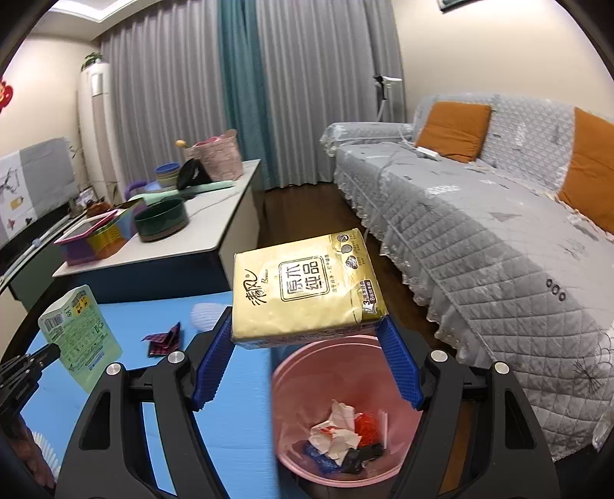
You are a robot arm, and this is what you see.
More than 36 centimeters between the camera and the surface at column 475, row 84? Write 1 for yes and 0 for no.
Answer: 1
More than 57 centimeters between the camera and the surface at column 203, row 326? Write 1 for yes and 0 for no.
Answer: 0
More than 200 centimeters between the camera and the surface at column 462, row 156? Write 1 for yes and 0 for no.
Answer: 0
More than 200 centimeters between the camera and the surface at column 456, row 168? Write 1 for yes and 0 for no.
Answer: 0
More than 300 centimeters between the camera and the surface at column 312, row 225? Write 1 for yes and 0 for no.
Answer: 0
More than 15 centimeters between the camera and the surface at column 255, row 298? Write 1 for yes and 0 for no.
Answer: 0
